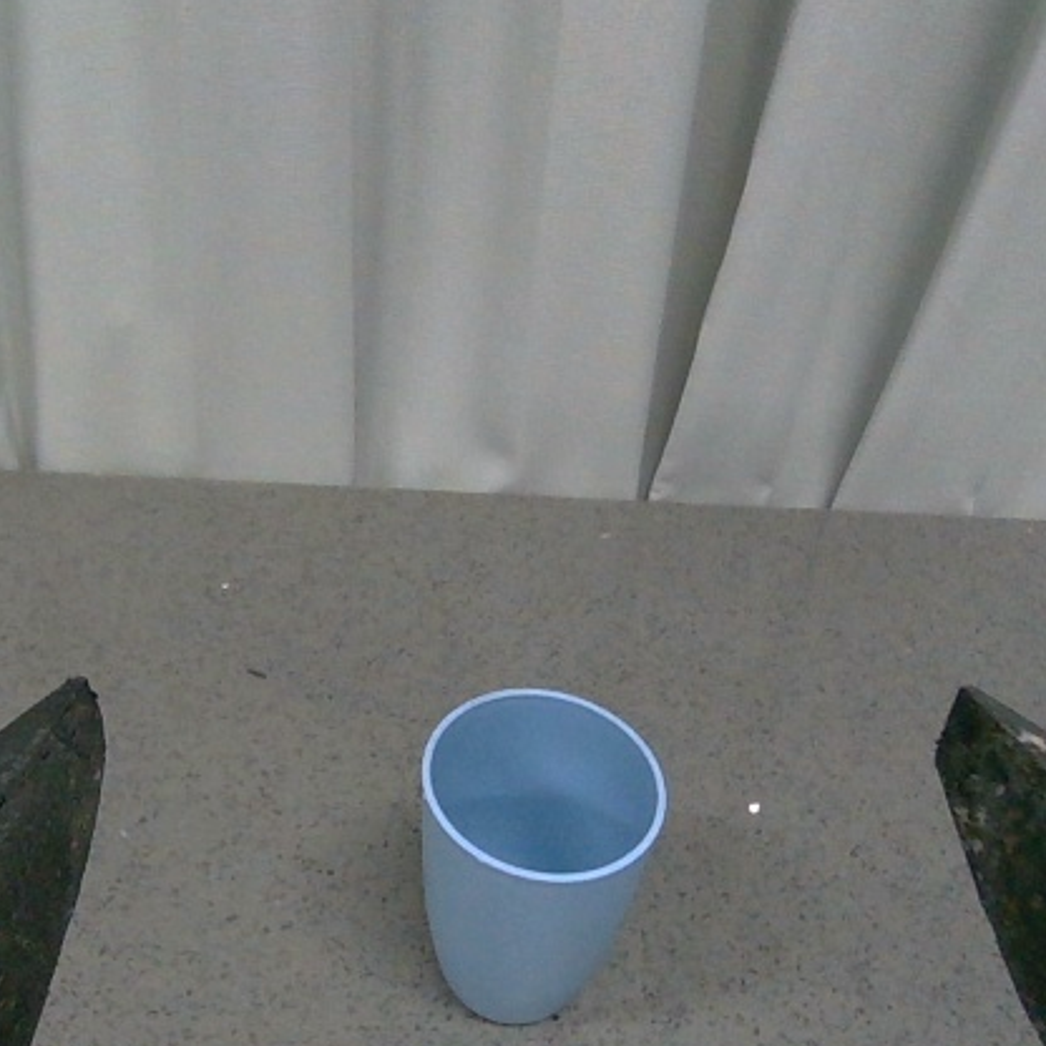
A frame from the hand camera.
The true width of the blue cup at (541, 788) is 70 millimetres.
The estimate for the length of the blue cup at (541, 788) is 112 millimetres.
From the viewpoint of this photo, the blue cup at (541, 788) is 371 millimetres away.
